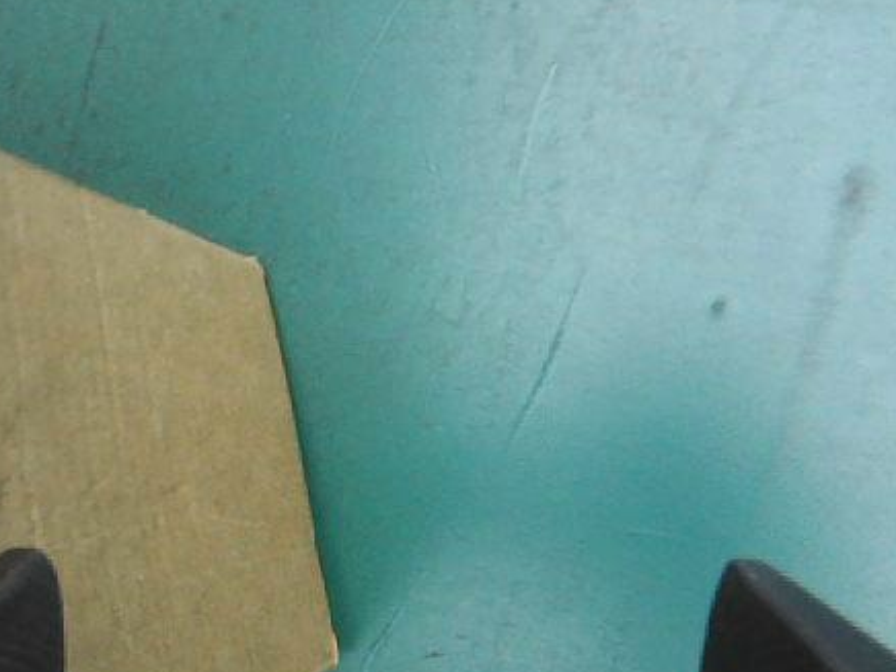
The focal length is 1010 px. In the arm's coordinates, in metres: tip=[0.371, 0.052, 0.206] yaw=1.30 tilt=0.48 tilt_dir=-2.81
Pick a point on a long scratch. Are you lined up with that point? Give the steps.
Long scratch: pixel (562, 329)
Going straight down, the gripper lands at: (526, 512)
Gap right in the image ≈ 0.008 m
Gap up in the image ≈ 0.044 m
Image right, in the arm's axes = (cos(yaw), sin(yaw)) = (cos(1.30), sin(1.30)) = (0.267, 0.964)
Image up, in the arm's axes = (-sin(yaw), cos(yaw)) = (-0.964, 0.267)
Move = gap right · image right + gap up · image up = 0.008 · (0.267, 0.964) + 0.044 · (-0.964, 0.267) = (-0.040, 0.019) m
Target = tip + move = (0.371, 0.052) + (-0.040, 0.019) = (0.331, 0.071) m
Distance to move = √((-0.040)² + 0.019²) = 0.044 m
Lined up (within 0.02 m)? 0.044 ≥ 0.02, so no
